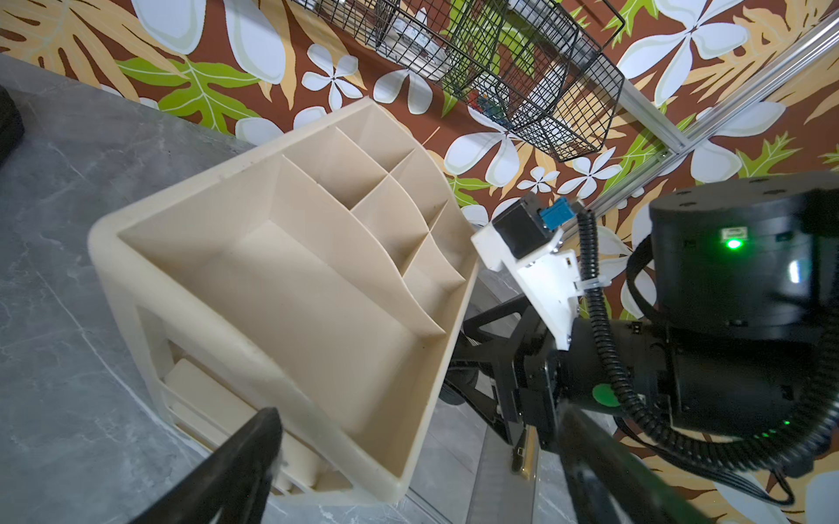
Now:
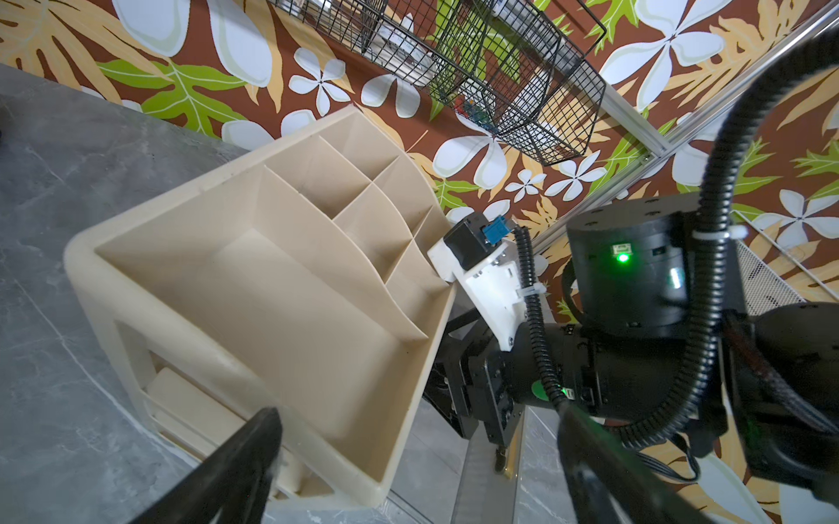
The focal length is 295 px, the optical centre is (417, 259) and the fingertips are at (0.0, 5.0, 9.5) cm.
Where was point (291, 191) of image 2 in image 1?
[309, 181]
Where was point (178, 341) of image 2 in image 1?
[200, 328]
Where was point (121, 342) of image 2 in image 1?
[141, 329]
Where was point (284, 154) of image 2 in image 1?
[302, 144]
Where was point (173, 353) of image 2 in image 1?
[194, 341]
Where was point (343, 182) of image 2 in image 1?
[359, 174]
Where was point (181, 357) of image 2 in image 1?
[202, 345]
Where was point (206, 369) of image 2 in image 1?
[228, 358]
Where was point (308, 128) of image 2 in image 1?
[324, 119]
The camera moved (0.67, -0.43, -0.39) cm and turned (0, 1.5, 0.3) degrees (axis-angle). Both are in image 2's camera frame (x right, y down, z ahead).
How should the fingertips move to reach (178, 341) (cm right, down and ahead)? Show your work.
Same point in image 1: (200, 328)
Lens distortion: small
Corrected for the turn = (200, 328) rotated by (0, -1.5, -0.3) degrees = (188, 331)
Shift in x = 188 - 178 = 10 px
Pixels from centre = 188 - 417 = -229 px
Depth = (focal length · move right - pixels from centre · move ahead) / shift = (295 · 0.67 - (-229) · (-0.39)) / 10 = (197.65 - 89.31) / 10 = 108.34 / 10 = 10.8 cm
Right of the camera = (x - centre x) · depth / focal length = (178 - 417) · 10.8 / 295 = -8.7 cm
Down from the camera = (y - centre y) · depth / focal length = (341 - 259) · 10.8 / 295 = 3.0 cm
From the fingertips = (right, down, depth) - fingertips = (-8.7, 3.0, 10.8) - (0.0, 5.0, 9.5) = (-8.7, -2.0, 1.3) cm
Between the fingers? no
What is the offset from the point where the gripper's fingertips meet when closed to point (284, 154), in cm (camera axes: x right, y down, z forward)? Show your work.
Same point in image 1: (302, 144)
Lens distortion: small, but non-square pixels can throw off triangulation
Depth by eye ≈ 17.8 cm
Right of the camera ≈ -8.0 cm
Down from the camera ≈ -5.9 cm
From the fingertips = (right, down, depth) - fingertips = (-8.0, -5.9, 17.8) - (0.0, 5.0, 9.5) = (-8.0, -10.9, 8.3) cm
Between the fingers? no
